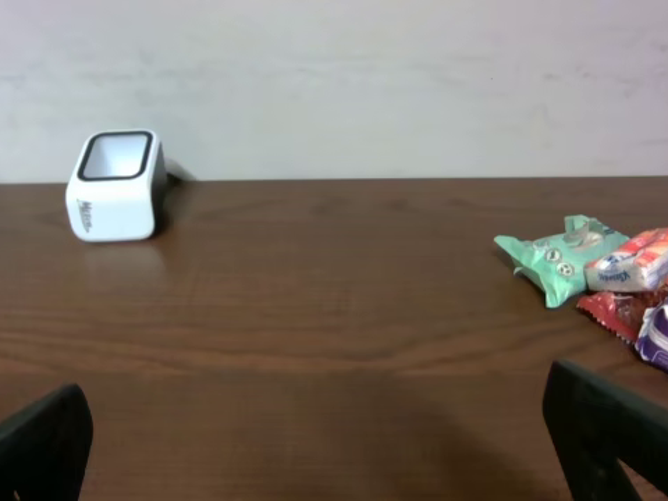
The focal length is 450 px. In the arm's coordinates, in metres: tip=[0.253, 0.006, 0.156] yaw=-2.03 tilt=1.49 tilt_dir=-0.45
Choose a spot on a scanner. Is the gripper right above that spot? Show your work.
Scanner: pixel (116, 184)
Where the gripper would land: below the picture
Error right in the picture ≈ -0.191 m
Error up in the picture ≈ 0.353 m
Picture right, in the arm's axes = (cos(yaw), sin(yaw)) = (cos(-2.03), sin(-2.03)) = (-0.443, -0.896)
Picture up, in the arm's axes = (-sin(yaw), cos(yaw)) = (0.896, -0.443)
Move = error right · picture right + error up · picture up = -0.191 · (-0.443, -0.896) + 0.353 · (0.896, -0.443) = (0.401, 0.015) m
Target = tip + move = (0.253, 0.006) + (0.401, 0.015) = (0.654, 0.021) m
Length of the move = √(0.401² + 0.015²) = 0.401 m
Lined up (within 0.02 m)? 0.401 ≥ 0.02, so no
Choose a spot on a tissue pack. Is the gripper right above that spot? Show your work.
Tissue pack: pixel (651, 253)
Where the gripper would land: below the picture
Error right in the picture ≈ 0.255 m
Error up in the picture ≈ 0.226 m
Picture right, in the arm's axes = (cos(yaw), sin(yaw)) = (cos(-2.03), sin(-2.03)) = (-0.443, -0.896)
Picture up, in the arm's axes = (-sin(yaw), cos(yaw)) = (0.896, -0.443)
Move = error right · picture right + error up · picture up = 0.255 · (-0.443, -0.896) + 0.226 · (0.896, -0.443) = (0.090, -0.329) m
Target = tip + move = (0.253, 0.006) + (0.090, -0.329) = (0.343, -0.323) m
Length of the move = √(0.090² + (-0.329)²) = 0.341 m
Lined up (within 0.02 m)? 0.341 ≥ 0.02, so no
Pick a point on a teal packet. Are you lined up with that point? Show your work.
Teal packet: pixel (561, 253)
Where the gripper would land: below the picture
Error right in the picture ≈ 0.214 m
Error up in the picture ≈ 0.266 m
Picture right, in the arm's axes = (cos(yaw), sin(yaw)) = (cos(-2.03), sin(-2.03)) = (-0.443, -0.896)
Picture up, in the arm's axes = (-sin(yaw), cos(yaw)) = (0.896, -0.443)
Move = error right · picture right + error up · picture up = 0.214 · (-0.443, -0.896) + 0.266 · (0.896, -0.443) = (0.144, -0.310) m
Target = tip + move = (0.253, 0.006) + (0.144, -0.310) = (0.397, -0.304) m
Length of the move = √(0.144² + (-0.310)²) = 0.342 m
Lined up (within 0.02 m)? 0.342 ≥ 0.02, so no
